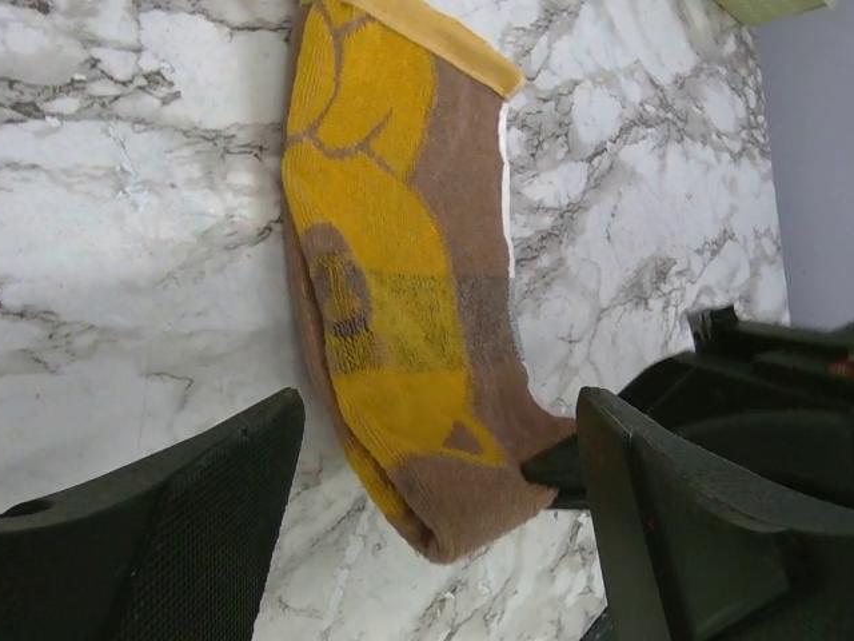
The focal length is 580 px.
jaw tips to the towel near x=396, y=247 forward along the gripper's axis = 4.4 in
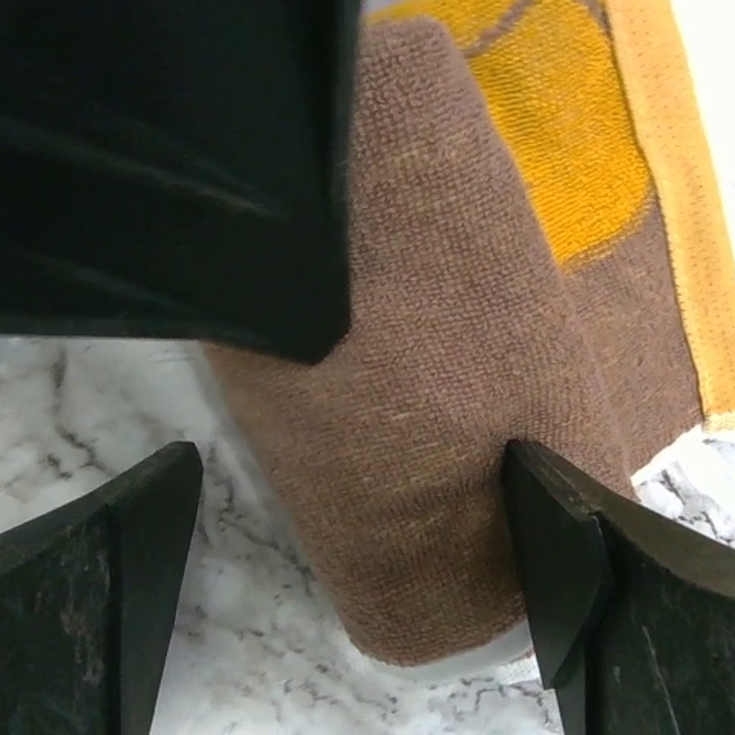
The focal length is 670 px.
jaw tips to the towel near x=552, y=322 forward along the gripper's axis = 0.6 in
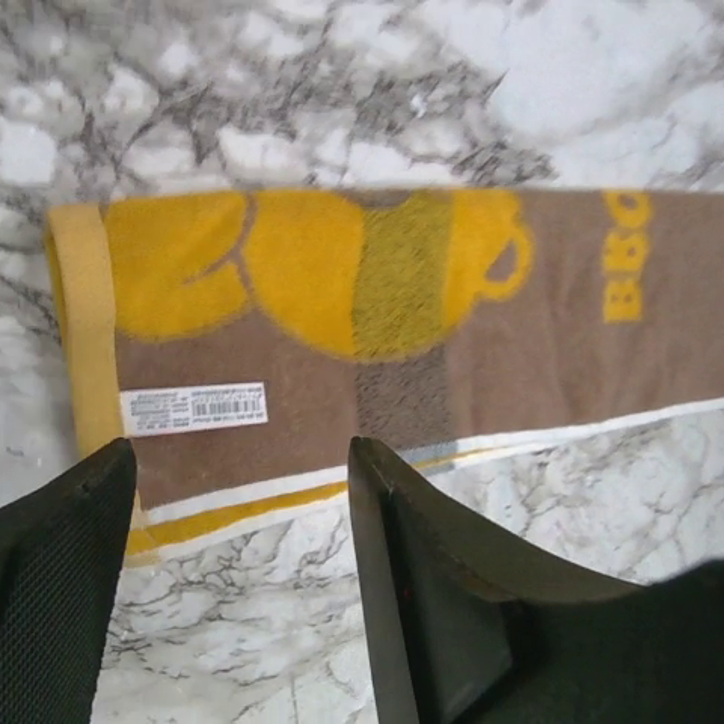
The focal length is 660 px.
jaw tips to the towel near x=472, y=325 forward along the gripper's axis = 4.8 in
